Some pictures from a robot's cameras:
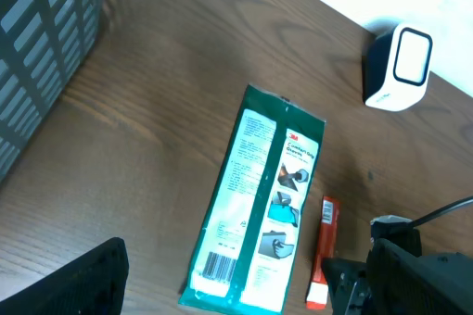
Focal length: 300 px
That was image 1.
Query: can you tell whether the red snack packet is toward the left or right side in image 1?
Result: right
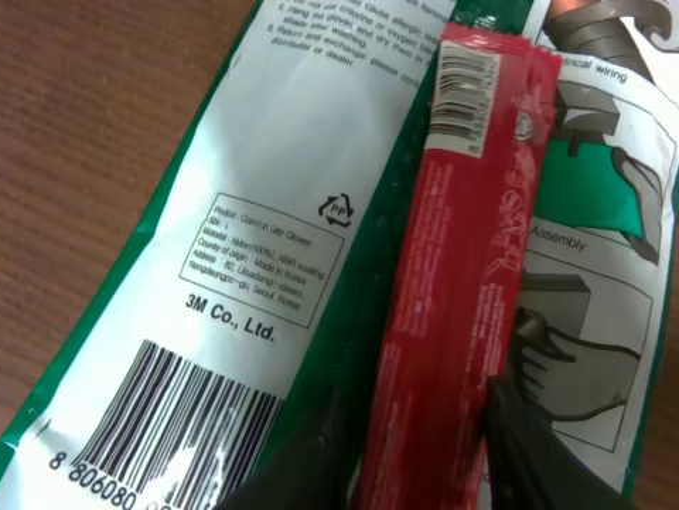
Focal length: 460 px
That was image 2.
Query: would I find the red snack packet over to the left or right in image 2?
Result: right
